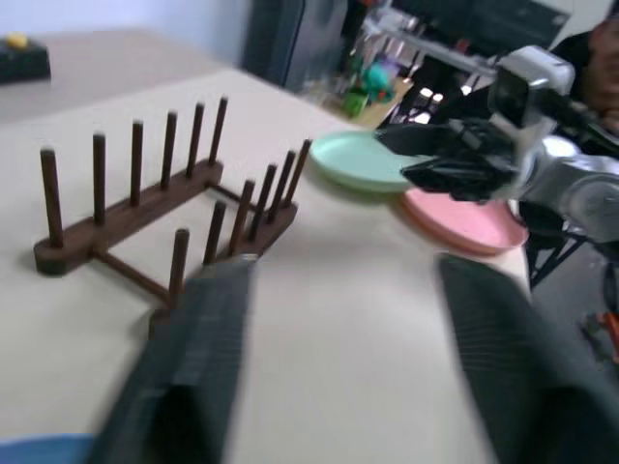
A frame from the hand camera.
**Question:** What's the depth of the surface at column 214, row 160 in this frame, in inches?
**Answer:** 14.8

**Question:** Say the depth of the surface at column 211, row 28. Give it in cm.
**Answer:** 87.4

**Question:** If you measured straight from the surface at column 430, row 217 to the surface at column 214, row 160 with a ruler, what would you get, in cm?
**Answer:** 25.8

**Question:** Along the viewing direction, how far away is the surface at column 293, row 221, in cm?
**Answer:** 39.2

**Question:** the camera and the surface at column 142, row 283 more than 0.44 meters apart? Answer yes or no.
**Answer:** no

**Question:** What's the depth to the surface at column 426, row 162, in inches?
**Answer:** 12.3

